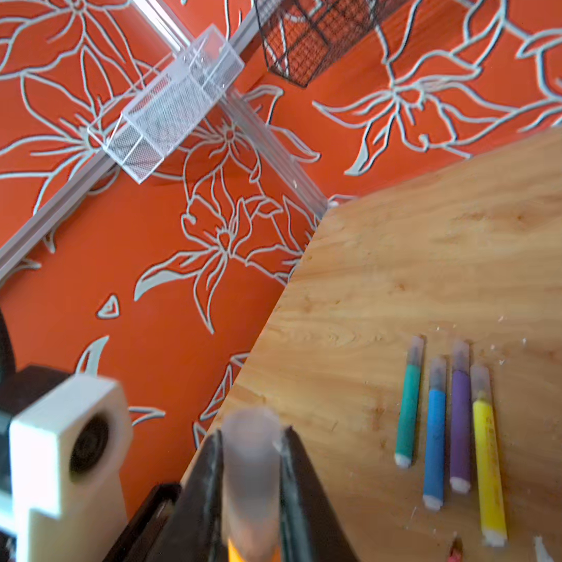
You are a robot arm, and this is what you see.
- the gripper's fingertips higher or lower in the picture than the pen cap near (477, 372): lower
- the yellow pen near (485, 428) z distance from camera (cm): 29.4
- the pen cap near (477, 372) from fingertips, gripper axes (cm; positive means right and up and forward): 22.0, -15.9, 18.4
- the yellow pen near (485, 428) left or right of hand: right
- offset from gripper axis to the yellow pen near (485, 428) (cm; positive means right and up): 20.1, -17.1
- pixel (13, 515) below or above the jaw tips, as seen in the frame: below
